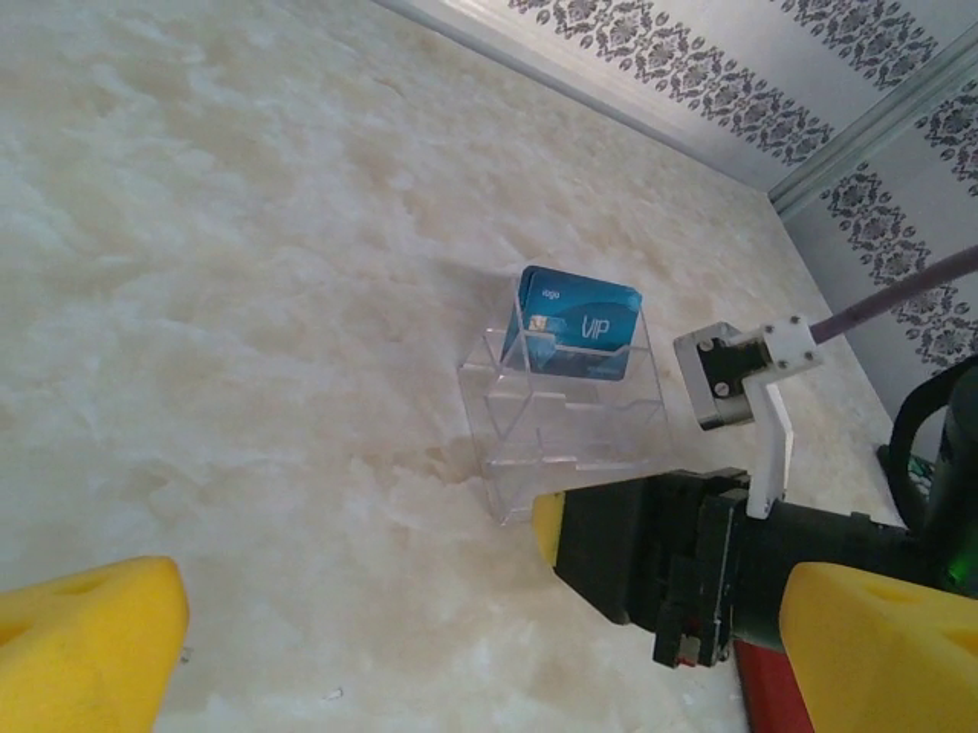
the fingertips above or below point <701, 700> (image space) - above
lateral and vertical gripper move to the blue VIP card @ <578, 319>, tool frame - 0.05 metres right / 0.05 metres down
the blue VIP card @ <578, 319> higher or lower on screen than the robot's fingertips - higher
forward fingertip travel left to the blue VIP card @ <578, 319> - 0.25 metres
